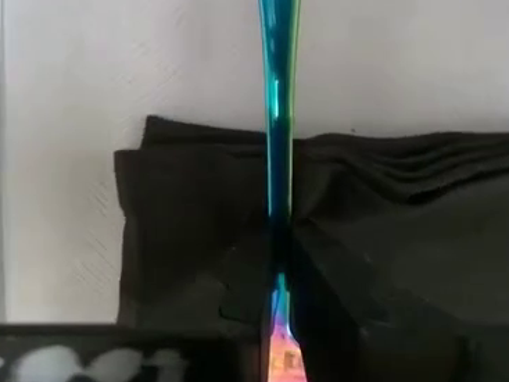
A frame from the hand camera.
Q1. Give me the in-plane correction for aiming the gripper at the iridescent fork located at (276, 114).
A. left 2 mm, down 26 mm B. left 2 mm, up 26 mm
A1. B

